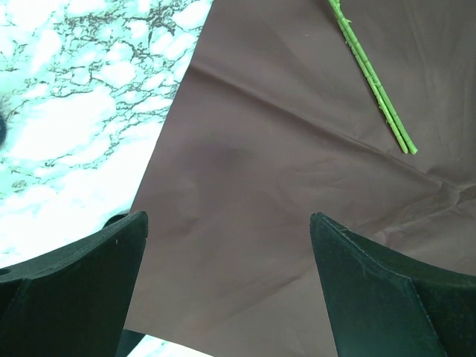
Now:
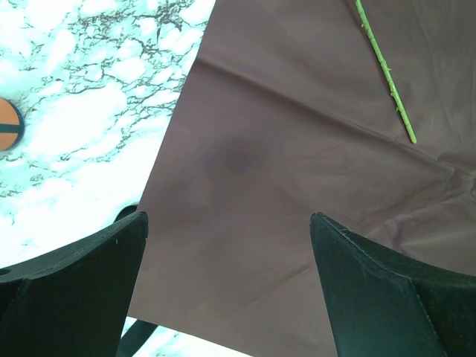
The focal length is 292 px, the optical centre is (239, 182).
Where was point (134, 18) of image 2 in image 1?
[125, 21]
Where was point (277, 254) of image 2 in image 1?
[266, 265]
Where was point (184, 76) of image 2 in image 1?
[177, 82]
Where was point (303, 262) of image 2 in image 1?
[292, 273]
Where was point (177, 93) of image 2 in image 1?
[169, 100]
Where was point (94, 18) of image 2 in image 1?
[81, 18]
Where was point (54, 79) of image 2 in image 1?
[38, 81]
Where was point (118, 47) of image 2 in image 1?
[107, 50]
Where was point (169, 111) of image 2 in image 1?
[160, 118]
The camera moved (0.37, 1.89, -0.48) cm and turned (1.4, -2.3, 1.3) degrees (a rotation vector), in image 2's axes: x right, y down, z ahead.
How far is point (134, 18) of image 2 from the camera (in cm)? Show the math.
In image 1: (125, 21)
Lens distortion: small
Corrected for the turn = (125, 21) rotated by (-1.4, 2.3, -1.3) degrees = (136, 35)
Shift in y = 35 - 18 = 17 px
Pixels from centre = 35 - 182 = -147 px
Depth = (focal length * move down - pixels from centre * move ahead) / shift = (292 * 1.89 - (-147) * (-0.48)) / 17 = (551.88 - 70.56) / 17 = 481.32 / 17 = 28.3 cm
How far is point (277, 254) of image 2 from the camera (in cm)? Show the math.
In image 1: (266, 265)
Lens distortion: small
Corrected for the turn = (266, 265) rotated by (-1.4, 2.3, -1.3) degrees = (280, 272)
Shift in y = 272 - 254 = 18 px
Pixels from centre = 272 - 182 = 90 px
Depth = (focal length * move down - pixels from centre * move ahead) / shift = (292 * 1.89 - 90 * (-0.48)) / 18 = (551.88 - (-43.2)) / 18 = 595.08 / 18 = 33.1 cm
